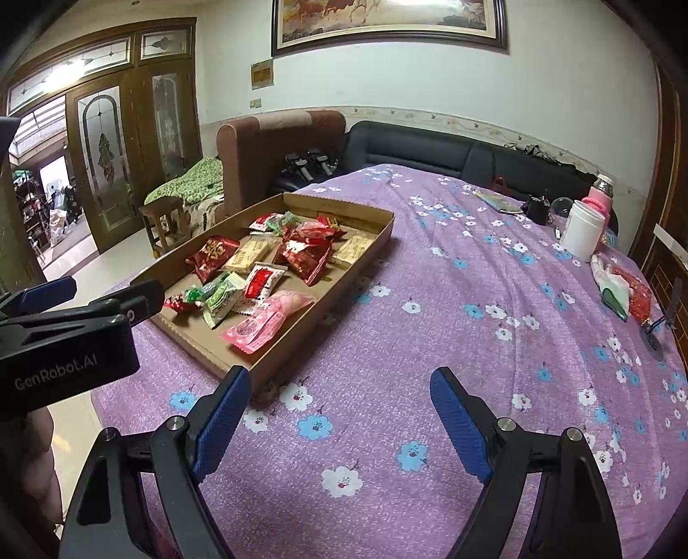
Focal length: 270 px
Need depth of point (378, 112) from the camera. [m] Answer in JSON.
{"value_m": 1.570}
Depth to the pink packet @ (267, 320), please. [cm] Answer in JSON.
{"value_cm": 22.0}
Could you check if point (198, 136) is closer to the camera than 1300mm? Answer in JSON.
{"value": false}
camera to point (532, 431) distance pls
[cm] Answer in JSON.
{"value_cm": 15.3}
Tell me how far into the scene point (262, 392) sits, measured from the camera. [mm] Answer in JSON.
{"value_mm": 189}
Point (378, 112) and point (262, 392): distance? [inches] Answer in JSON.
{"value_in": 78.8}
